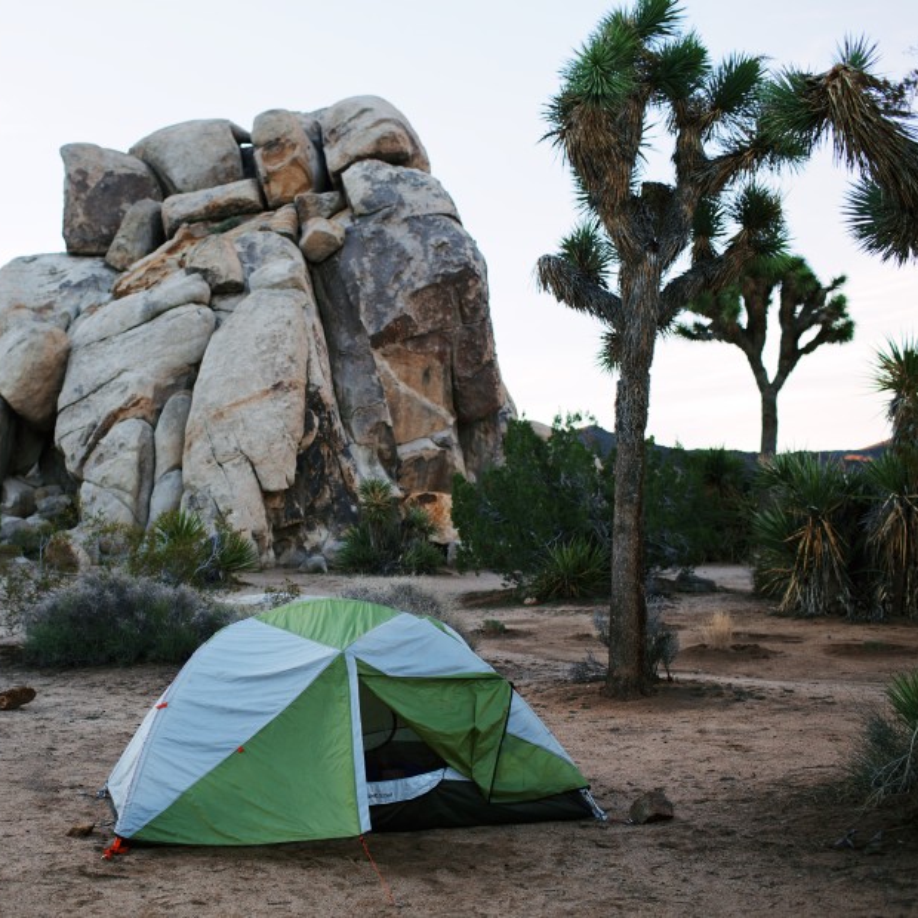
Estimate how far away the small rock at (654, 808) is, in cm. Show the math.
Opposite edges: (629, 808), (674, 808)
Real size: about 28.4 cm
Apparent size = 674 - 629 = 45 px
Focal length: about 1100 px
Distance = focal length * real size / apparent size = 1100 * 28.4 / 45 = 694.2 cm
